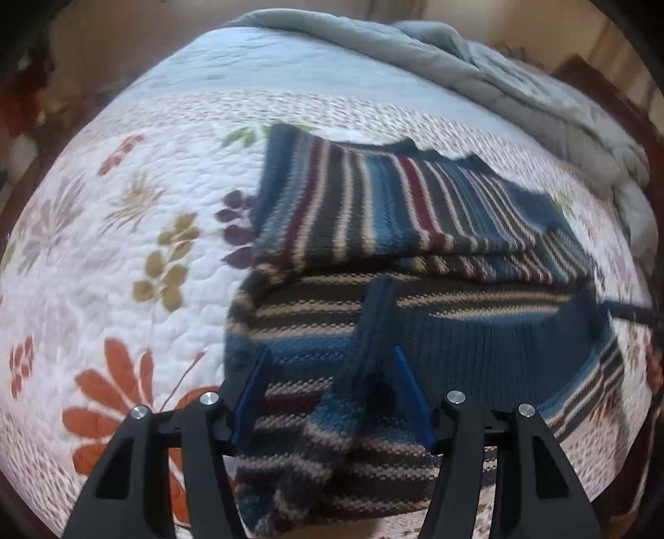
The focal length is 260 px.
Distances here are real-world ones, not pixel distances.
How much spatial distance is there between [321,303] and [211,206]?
14.7cm

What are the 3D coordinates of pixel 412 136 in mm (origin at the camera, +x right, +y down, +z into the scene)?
(136, -249, 367)

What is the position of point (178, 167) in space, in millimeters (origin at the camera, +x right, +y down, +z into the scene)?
(-186, -138, 244)

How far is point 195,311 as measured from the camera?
0.176 m

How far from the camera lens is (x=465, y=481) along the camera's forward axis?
0.041m

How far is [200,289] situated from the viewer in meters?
0.185

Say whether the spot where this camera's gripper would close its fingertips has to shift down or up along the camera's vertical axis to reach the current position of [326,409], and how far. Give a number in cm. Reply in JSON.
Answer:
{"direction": "down", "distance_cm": 3.5}

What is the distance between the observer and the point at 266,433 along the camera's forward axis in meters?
0.140

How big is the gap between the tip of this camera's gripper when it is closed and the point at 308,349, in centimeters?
4.7

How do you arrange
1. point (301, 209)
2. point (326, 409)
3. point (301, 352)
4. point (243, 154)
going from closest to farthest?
1. point (326, 409)
2. point (301, 352)
3. point (301, 209)
4. point (243, 154)

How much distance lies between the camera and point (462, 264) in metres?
0.209

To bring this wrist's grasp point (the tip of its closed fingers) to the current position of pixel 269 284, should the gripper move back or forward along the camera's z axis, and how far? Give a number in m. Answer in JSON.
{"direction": "forward", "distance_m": 0.050}

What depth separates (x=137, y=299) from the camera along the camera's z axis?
0.169m

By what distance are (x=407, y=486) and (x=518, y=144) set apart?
74.0cm

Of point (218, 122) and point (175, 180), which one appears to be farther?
point (218, 122)

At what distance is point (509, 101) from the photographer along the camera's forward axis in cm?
49.8

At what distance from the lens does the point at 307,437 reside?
0.119 m

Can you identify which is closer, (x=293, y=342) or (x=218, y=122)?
(x=293, y=342)

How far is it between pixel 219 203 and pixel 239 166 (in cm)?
6.4

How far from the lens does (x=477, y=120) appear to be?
48.8cm

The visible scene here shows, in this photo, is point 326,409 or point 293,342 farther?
point 293,342

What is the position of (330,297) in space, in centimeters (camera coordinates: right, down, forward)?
(-0.1, 1.2, 19.4)

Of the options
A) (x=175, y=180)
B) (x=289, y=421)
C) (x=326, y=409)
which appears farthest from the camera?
(x=175, y=180)

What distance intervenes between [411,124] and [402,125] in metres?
0.025

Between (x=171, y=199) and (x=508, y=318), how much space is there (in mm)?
370

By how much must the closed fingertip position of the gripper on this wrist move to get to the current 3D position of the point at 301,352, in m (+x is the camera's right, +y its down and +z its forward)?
(-0.021, 0.014, 0.041)

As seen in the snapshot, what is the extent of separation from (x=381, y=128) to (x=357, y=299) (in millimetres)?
322
